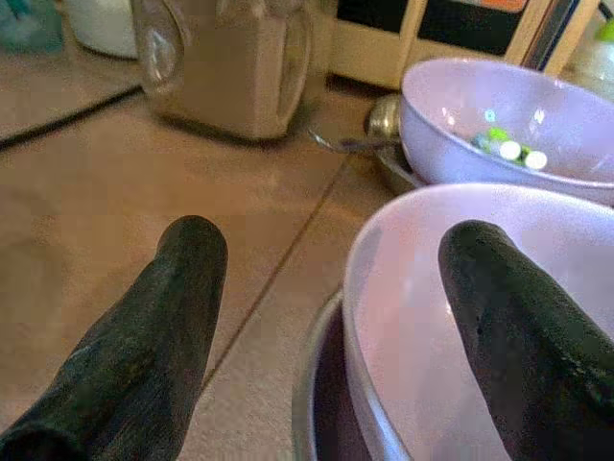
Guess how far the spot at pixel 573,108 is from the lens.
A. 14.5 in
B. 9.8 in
B
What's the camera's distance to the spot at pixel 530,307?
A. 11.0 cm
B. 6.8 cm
B
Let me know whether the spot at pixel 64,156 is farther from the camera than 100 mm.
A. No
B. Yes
B
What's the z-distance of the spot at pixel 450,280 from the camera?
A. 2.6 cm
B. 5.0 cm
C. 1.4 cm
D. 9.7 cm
D
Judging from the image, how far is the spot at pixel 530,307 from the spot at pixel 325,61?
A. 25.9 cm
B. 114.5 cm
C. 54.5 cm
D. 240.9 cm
A
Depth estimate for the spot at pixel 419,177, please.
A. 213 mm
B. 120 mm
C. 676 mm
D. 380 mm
A
